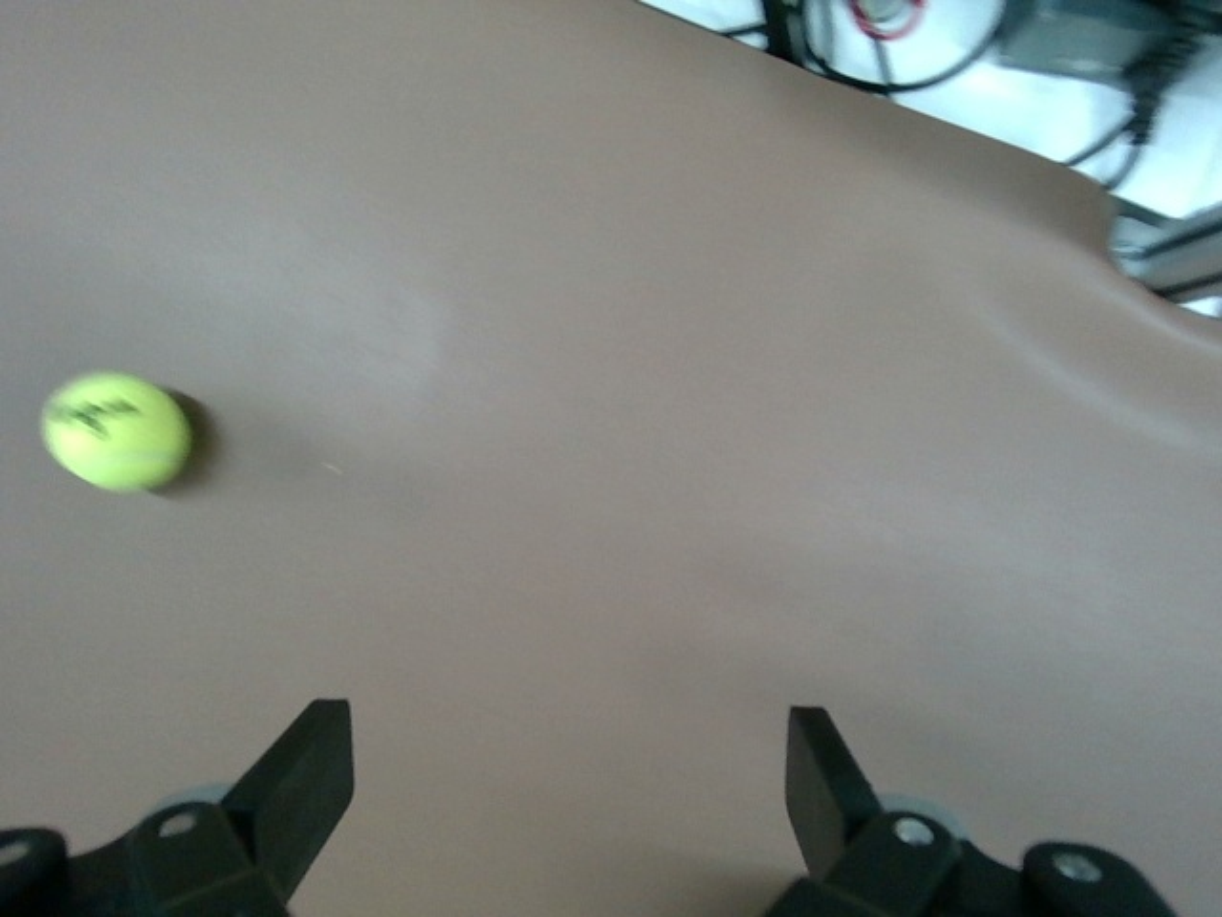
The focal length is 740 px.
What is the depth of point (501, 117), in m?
0.479
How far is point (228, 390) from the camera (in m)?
0.483
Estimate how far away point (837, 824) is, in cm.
11.5
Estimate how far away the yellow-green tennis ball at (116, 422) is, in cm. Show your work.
Real span: about 7.0 cm
Opposite edges: (116, 373), (116, 490)
Span in the image = 490 - 373 = 117 px
Distance = focal length * real span / span in the image = 740 * 7.0 / 117 = 44.3 cm
